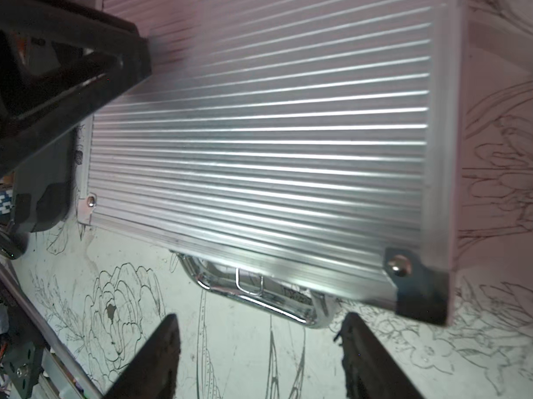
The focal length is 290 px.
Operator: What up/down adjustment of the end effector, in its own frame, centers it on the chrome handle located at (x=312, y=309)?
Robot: down 59 mm
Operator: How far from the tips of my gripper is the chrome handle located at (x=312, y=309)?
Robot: 86 mm
